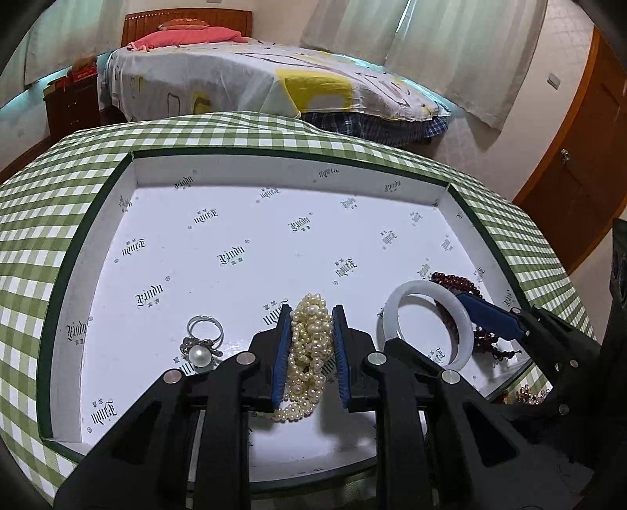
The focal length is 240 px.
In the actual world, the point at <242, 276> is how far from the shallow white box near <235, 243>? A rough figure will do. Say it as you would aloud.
three centimetres

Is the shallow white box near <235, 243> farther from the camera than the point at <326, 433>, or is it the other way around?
the shallow white box near <235, 243>

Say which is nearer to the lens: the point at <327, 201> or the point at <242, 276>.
the point at <242, 276>

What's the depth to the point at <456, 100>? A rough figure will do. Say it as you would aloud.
one hundred ten centimetres

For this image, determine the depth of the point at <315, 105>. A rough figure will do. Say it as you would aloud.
forty-two centimetres

